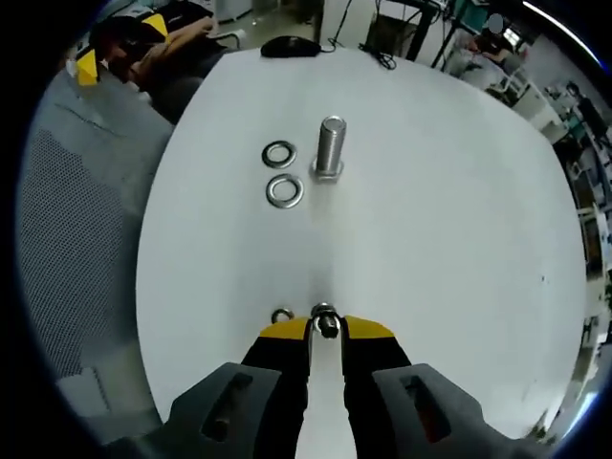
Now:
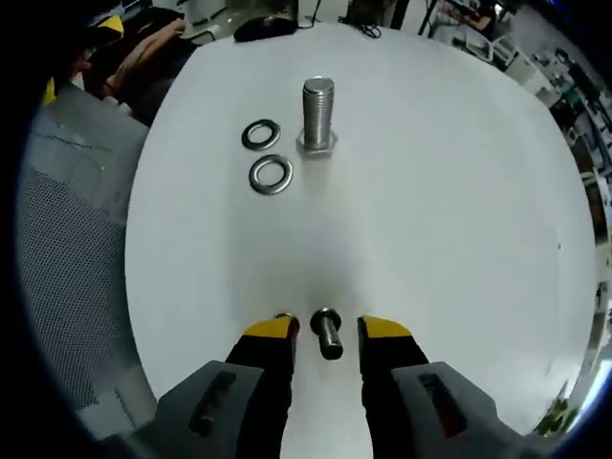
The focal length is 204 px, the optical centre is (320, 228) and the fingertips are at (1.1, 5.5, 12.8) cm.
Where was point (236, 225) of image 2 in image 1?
[250, 230]
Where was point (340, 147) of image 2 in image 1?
[346, 175]
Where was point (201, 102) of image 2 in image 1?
[225, 113]
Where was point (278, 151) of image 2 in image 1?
[293, 172]
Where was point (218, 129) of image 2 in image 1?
[239, 143]
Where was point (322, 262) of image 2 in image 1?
[321, 271]
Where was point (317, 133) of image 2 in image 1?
[328, 162]
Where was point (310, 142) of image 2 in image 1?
[321, 169]
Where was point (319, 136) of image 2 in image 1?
[329, 165]
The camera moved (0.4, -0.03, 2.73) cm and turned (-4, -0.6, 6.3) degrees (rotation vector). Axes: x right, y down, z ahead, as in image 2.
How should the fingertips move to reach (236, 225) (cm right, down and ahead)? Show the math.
Match in image 1: (250, 230)
Lens distortion: too large to triangulate
Depth ≈ 14.6 cm
Right of the camera ≈ -6.4 cm
Down from the camera ≈ -0.3 cm
Offset = (right, down, depth) - fingertips = (-6.4, -0.3, 14.6) - (1.1, 5.5, 12.8) = (-7.5, -5.8, 1.8) cm
Would closing now pinch that exact spot? no
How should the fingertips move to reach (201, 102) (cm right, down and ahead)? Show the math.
Match in image 1: (225, 113)
Lens distortion: too large to triangulate
Depth ≈ 17.8 cm
Right of the camera ≈ -14.4 cm
Down from the camera ≈ -15.2 cm
Offset = (right, down, depth) - fingertips = (-14.4, -15.2, 17.8) - (1.1, 5.5, 12.8) = (-15.5, -20.7, 5.0) cm
Would closing now pinch that exact spot? no
